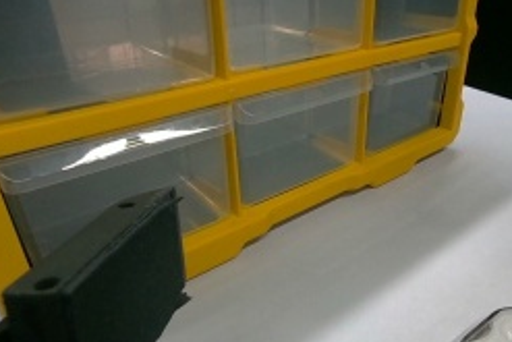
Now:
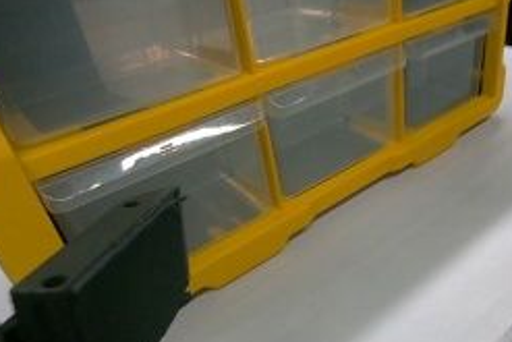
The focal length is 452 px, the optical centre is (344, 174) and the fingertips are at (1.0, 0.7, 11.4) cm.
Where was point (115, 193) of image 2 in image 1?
[73, 181]
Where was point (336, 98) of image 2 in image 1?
[303, 113]
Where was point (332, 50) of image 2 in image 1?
[303, 67]
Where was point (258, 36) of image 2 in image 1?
[234, 45]
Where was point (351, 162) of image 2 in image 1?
[311, 177]
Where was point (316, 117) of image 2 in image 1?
[280, 131]
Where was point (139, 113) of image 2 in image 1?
[108, 104]
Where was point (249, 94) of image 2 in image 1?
[220, 98]
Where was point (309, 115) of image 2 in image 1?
[274, 128]
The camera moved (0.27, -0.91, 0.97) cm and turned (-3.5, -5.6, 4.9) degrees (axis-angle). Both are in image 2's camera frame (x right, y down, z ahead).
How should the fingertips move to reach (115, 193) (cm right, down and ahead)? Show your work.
In image 1: (73, 181)
Lens distortion: small
Without the rotation = (73, 181) rotated by (3.5, 5.6, -4.9) degrees = (130, 174)
Shift in y = 174 - 193 = -19 px
Pixels from centre = 174 - 174 = 0 px
Depth = (focal length * move down - pixels from centre * move ahead) / shift = (452 * (-0.91) - 0 * 0.97) / (-19) = (-411.32 - 0) / (-19) = -411.32 / (-19) = 21.6 cm
Right of the camera = (x - centre x) * depth / focal length = (115 - 344) * 21.6 / 452 = -10.9 cm
Down from the camera = (y - centre y) * depth / focal length = (193 - 174) * 21.6 / 452 = 0.9 cm
From the fingertips = (right, down, depth) - fingertips = (-10.9, 0.9, 21.6) - (1.0, 0.7, 11.4) = (-11.9, 0.2, 10.2) cm
Between the fingers? no
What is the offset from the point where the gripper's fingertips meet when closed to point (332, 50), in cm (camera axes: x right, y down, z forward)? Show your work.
In image 1: (303, 67)
Lens distortion: small
Without the rotation = (303, 67) rotated by (3.5, 5.6, -4.9) degrees = (337, 40)
Shift in y = 40 - 50 = -10 px
Pixels from centre = 40 - 174 = -134 px
Depth = (focal length * move down - pixels from centre * move ahead) / shift = (452 * (-0.91) - (-134) * 0.97) / (-10) = (-411.32 - (-129.98)) / (-10) = -281.34 / (-10) = 28.1 cm
Right of the camera = (x - centre x) * depth / focal length = (332 - 344) * 28.1 / 452 = -0.7 cm
Down from the camera = (y - centre y) * depth / focal length = (50 - 174) * 28.1 / 452 = -7.7 cm
From the fingertips = (right, down, depth) - fingertips = (-0.7, -7.7, 28.1) - (1.0, 0.7, 11.4) = (-1.7, -8.4, 16.7) cm
Between the fingers? no
